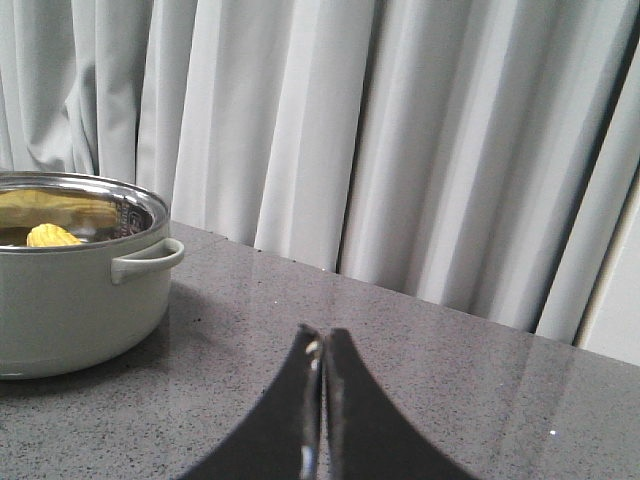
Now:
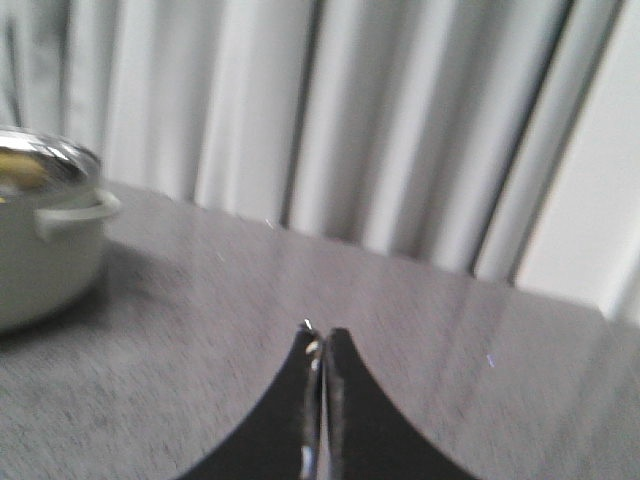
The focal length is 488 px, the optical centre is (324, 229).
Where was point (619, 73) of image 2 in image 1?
out of view
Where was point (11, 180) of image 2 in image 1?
[90, 224]
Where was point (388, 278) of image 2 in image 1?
[443, 333]
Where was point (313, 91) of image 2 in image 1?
[371, 143]
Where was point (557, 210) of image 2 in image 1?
[624, 271]
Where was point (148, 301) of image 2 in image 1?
[207, 346]
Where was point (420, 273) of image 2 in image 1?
[476, 329]
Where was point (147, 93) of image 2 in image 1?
[214, 143]
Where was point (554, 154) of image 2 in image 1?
[621, 213]
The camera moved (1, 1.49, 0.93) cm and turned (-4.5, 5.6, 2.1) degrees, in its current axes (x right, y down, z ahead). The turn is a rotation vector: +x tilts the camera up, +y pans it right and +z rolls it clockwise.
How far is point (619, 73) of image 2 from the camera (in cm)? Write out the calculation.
In image 1: out of view, so can't triangulate
Estimated depth ≈ 59.6 cm
